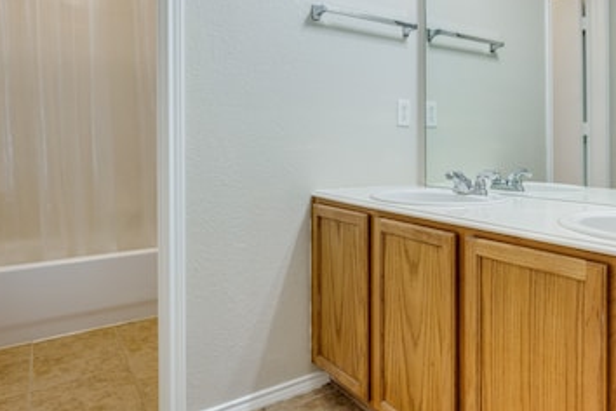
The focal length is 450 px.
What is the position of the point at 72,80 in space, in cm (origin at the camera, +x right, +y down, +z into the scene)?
(-130, -72, 262)

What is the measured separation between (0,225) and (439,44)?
2.42m

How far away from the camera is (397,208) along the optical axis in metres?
1.31

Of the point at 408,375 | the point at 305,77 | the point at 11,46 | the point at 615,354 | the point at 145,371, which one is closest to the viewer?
the point at 615,354

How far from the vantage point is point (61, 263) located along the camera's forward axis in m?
2.51

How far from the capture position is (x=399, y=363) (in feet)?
4.45

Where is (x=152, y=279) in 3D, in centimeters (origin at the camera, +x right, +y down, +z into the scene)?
(-84, 38, 270)

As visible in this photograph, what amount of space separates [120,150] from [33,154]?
0.41 m

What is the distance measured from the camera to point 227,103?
1.54m

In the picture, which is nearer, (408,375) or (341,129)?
(408,375)

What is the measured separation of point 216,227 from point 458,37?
4.08 feet

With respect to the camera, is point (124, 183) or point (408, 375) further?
point (124, 183)

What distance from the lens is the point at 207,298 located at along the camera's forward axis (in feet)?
5.26

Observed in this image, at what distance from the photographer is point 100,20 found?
2.63 metres

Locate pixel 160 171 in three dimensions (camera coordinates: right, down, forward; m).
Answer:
(-0.46, -0.12, 1.50)

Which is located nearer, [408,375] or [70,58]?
[408,375]

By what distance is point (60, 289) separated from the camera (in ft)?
8.20

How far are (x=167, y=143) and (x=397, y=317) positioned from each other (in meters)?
0.88

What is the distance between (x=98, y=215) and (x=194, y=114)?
5.04 feet

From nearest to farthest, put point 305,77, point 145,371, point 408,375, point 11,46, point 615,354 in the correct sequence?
point 615,354, point 408,375, point 305,77, point 145,371, point 11,46

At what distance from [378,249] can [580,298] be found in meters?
0.64

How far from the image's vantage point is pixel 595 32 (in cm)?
127

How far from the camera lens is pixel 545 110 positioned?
147cm
